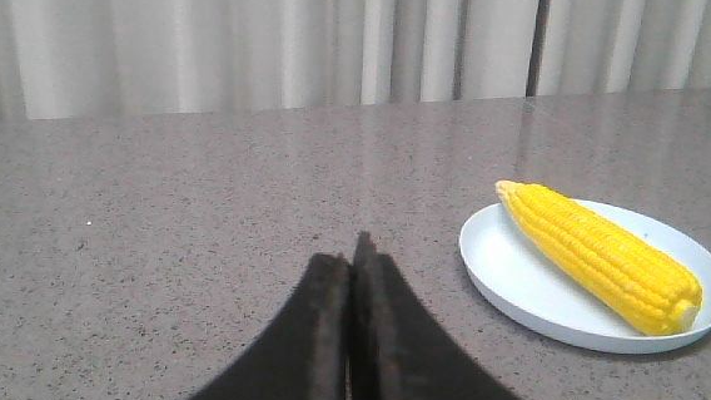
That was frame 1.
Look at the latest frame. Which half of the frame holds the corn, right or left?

right

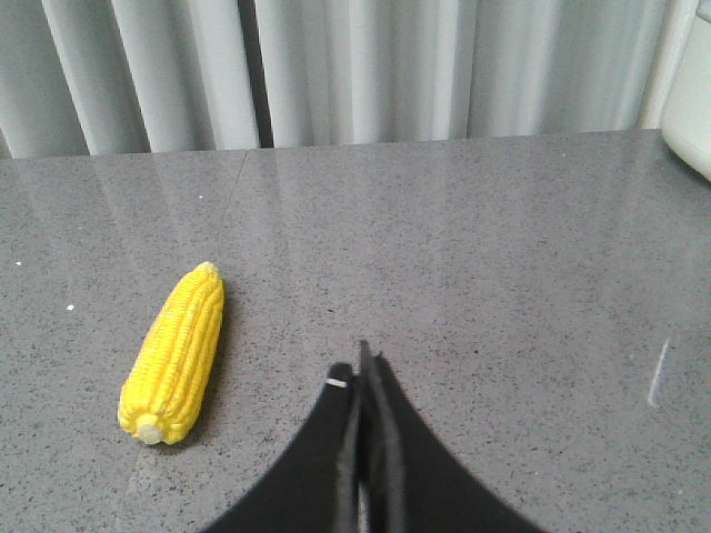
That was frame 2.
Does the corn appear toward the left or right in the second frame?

left

